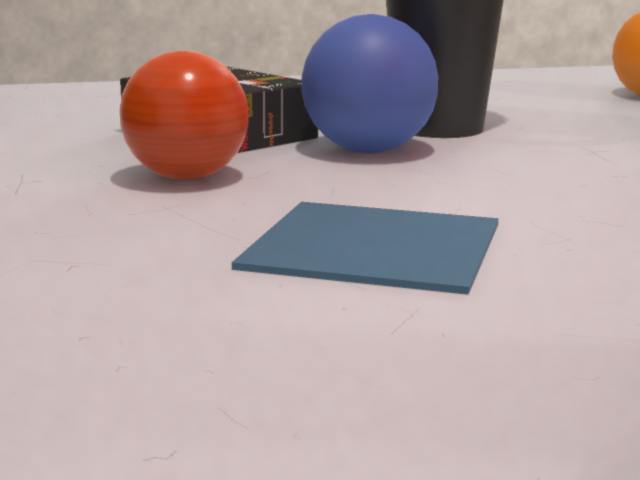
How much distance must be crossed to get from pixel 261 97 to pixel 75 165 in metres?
0.098

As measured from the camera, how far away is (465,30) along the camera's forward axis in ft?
1.728

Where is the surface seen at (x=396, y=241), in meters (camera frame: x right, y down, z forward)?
(0.027, 0.001, 0.366)

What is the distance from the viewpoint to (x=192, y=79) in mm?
429

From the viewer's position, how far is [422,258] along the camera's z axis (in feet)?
1.143

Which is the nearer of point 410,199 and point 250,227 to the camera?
point 250,227

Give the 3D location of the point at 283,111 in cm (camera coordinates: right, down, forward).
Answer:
(-1.9, -6.6, 52.4)

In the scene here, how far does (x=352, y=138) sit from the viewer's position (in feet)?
1.612

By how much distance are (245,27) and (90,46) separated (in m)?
0.470

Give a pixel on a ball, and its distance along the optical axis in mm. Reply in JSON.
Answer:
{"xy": [370, 83], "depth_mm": 474}

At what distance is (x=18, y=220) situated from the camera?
0.397 m

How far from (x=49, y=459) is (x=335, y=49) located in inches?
11.75

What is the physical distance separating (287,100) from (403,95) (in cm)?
7.2

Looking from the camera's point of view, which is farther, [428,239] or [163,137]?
[163,137]

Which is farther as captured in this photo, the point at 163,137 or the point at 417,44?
the point at 417,44

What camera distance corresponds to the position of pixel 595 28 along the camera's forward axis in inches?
126.93

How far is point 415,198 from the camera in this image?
43.2 cm

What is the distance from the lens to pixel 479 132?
55.9cm
